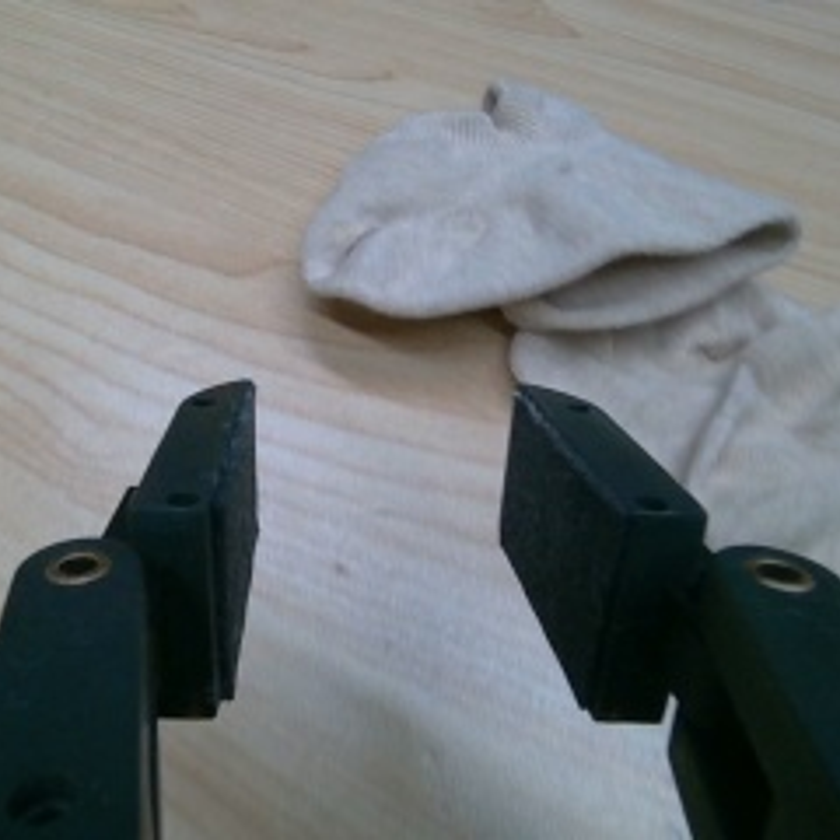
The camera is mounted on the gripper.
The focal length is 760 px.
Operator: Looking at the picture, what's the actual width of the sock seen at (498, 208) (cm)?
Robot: 10.5 cm or so.
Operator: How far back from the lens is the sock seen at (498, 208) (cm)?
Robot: I'd estimate 18.1 cm.
